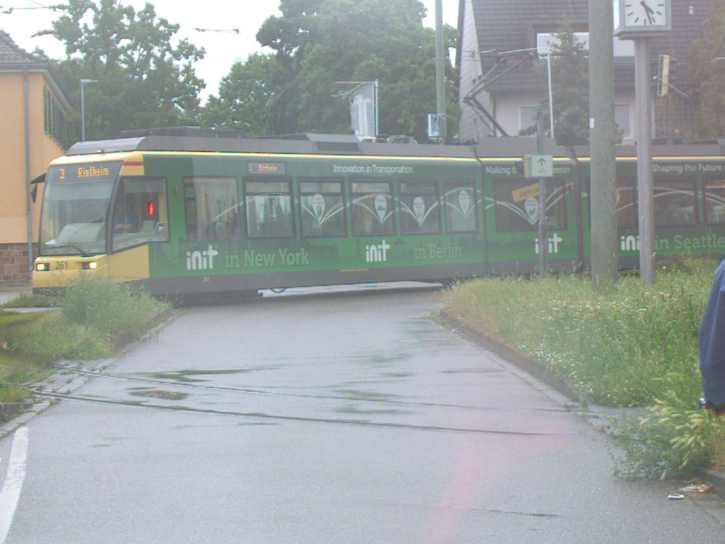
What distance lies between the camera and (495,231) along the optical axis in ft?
163

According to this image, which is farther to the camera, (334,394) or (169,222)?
(169,222)

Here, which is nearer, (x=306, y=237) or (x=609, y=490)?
(x=609, y=490)

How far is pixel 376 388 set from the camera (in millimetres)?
19448

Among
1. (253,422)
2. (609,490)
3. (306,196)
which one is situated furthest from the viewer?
(306,196)

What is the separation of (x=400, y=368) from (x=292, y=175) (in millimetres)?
22150

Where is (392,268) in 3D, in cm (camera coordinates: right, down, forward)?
(65, -7, 4670)

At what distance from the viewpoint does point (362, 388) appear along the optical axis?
19463mm

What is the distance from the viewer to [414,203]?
47400 mm

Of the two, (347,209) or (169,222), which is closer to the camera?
(169,222)

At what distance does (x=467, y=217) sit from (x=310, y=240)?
227 inches

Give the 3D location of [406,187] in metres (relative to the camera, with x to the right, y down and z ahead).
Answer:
(0.97, -1.83, 47.25)

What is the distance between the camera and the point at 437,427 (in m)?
15.6

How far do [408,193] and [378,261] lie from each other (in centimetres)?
186

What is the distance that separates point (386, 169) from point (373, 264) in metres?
2.10

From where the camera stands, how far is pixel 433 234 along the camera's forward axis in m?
47.9

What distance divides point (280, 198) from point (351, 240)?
2.56m

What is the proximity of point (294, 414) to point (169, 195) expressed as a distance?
2613cm

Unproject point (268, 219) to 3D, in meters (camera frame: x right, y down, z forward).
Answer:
(-1.87, -1.05, 43.33)

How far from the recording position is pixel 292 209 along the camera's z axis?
144ft

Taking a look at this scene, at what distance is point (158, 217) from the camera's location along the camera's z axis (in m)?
42.0

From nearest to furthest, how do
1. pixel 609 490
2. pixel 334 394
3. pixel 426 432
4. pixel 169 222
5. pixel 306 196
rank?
pixel 609 490 < pixel 426 432 < pixel 334 394 < pixel 169 222 < pixel 306 196

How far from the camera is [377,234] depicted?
4630 cm
